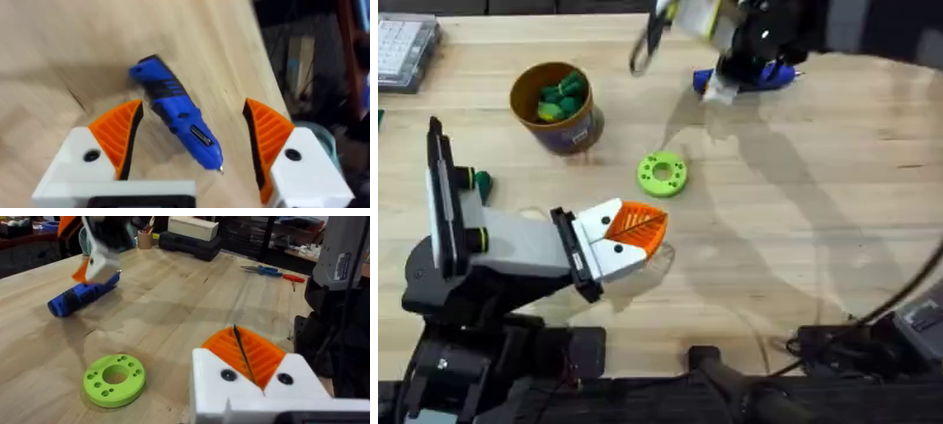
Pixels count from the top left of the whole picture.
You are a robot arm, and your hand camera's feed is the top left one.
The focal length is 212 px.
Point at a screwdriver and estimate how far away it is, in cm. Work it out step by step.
Position in the image: (175, 118)
Endpoints: (167, 126), (195, 106)
Apparent size = √((195 - 167)² + (126 - 106)²) = 34 px
Physical size ≈ 4.8 cm
Depth = focal length × physical size / apparent size = 212 × 4.8 / 34 = 29.9 cm
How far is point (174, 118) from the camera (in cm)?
27.8
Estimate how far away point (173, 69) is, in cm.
31.1
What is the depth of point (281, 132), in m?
0.158
